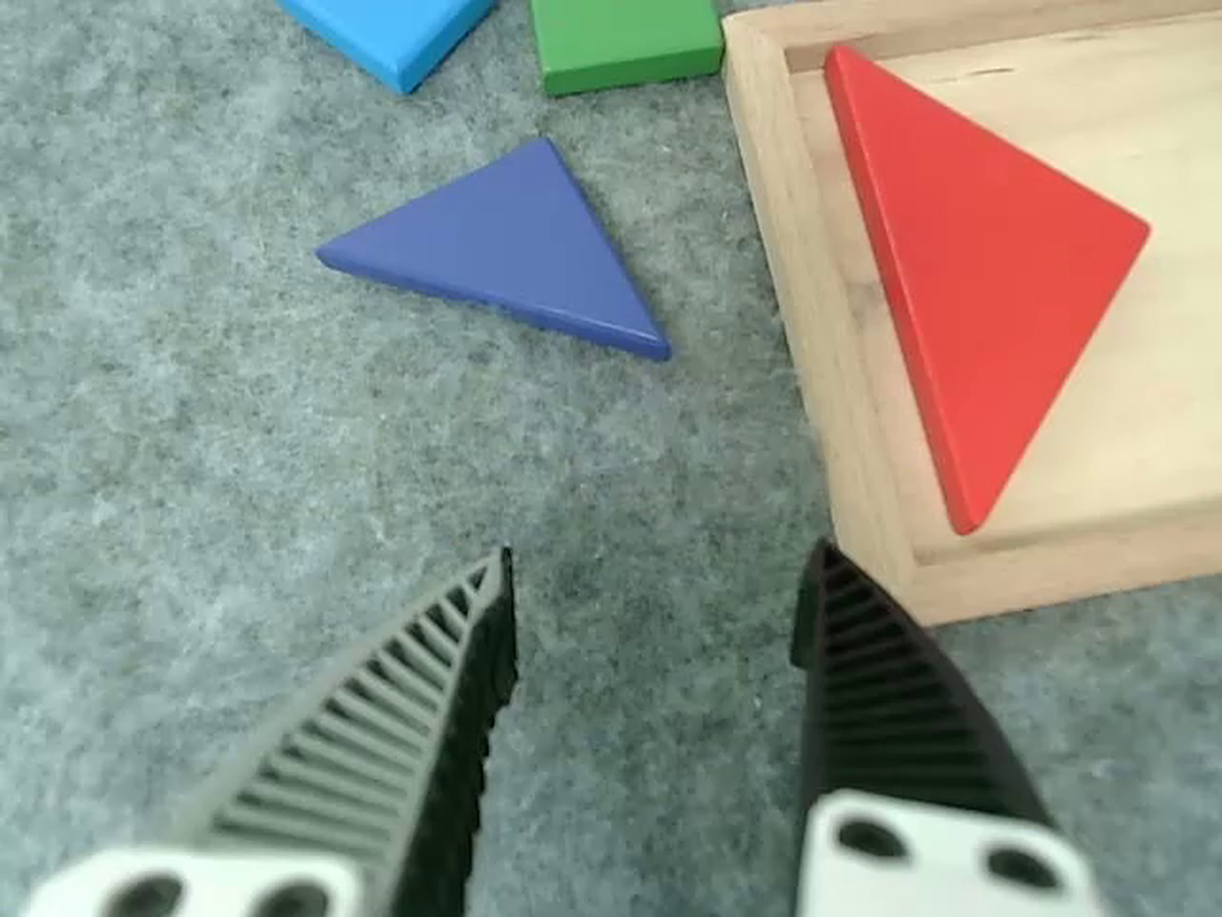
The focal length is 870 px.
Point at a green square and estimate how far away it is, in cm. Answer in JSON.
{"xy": [596, 42], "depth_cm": 13.8}
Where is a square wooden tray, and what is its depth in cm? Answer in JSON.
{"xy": [1104, 86], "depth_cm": 13.9}
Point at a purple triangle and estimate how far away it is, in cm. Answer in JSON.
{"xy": [510, 237], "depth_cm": 12.9}
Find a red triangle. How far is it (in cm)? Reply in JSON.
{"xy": [1003, 256], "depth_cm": 13.0}
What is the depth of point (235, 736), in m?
0.114
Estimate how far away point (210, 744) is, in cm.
11.5
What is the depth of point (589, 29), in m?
0.138
